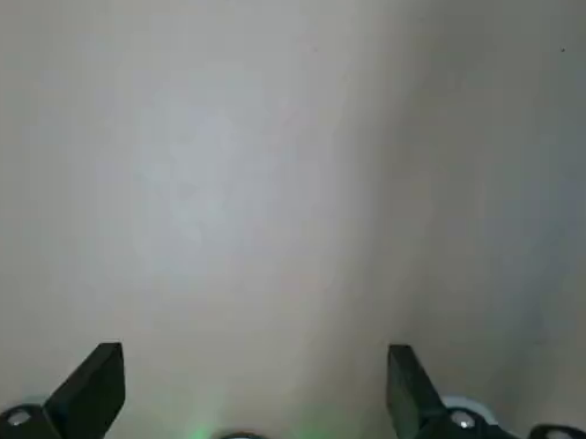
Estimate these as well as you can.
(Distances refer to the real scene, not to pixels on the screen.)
From the point at (449, 276) to the point at (95, 265) it is 495 mm.
From the point at (576, 14) to the point at (224, 341) it is 623 mm.
From the point at (384, 230) to the point at (362, 131) it is 137 mm.
The depth of the point at (362, 131) is 572 mm.
The point at (576, 14) sits 531 mm from the camera.
